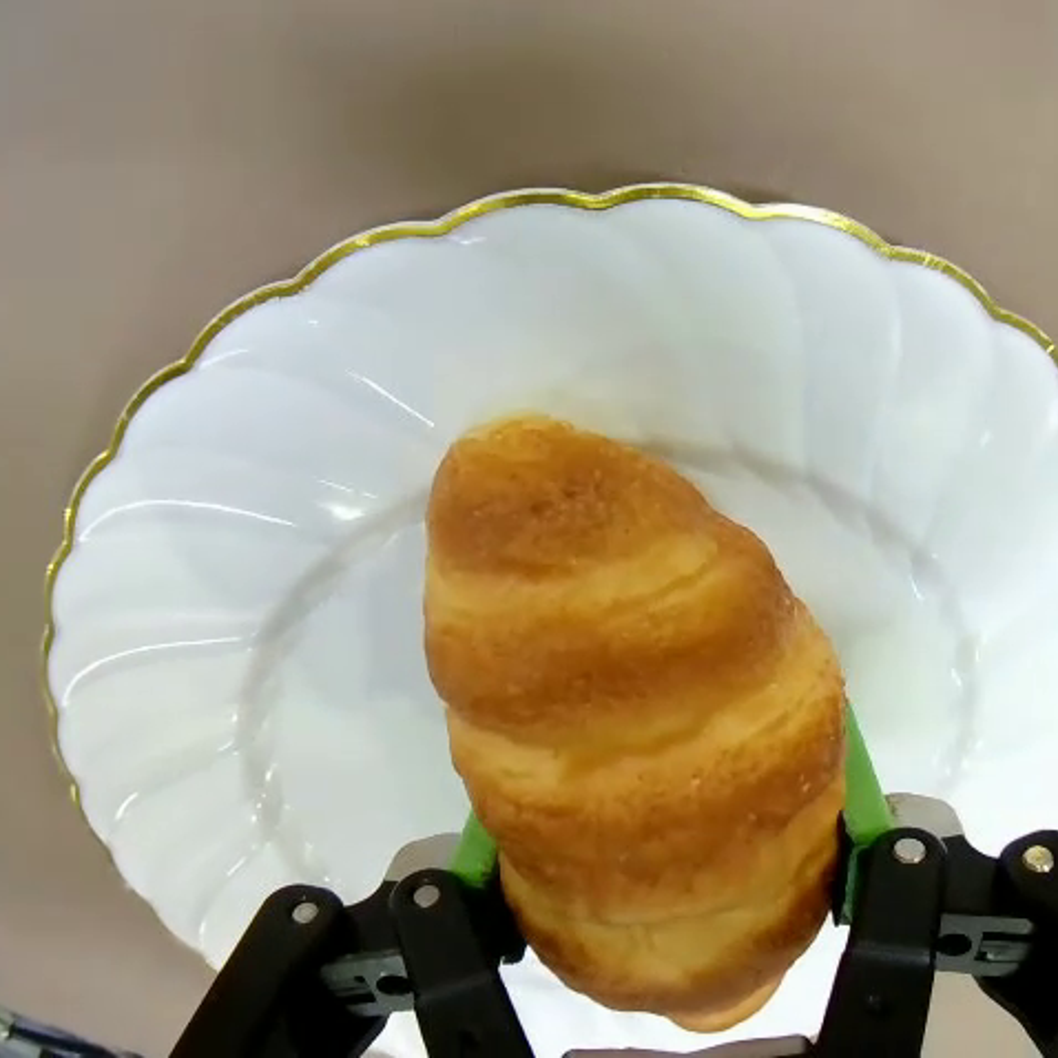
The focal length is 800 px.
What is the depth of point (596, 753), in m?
0.099
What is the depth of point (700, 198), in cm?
9.7
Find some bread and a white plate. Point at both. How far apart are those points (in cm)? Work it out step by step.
Bread: pixel (634, 713), depth ≈ 9.8 cm
White plate: pixel (304, 505), depth ≈ 11.5 cm
Difference in the image plane ≈ 5.6 cm
Depth difference = 11.5 - 9.8 = 1.7 cm
Straight-line distance = √(difference in the image plane² + depth difference²) = √(5.6² + 1.7²) = 5.9 cm
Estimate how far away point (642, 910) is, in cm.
10.1
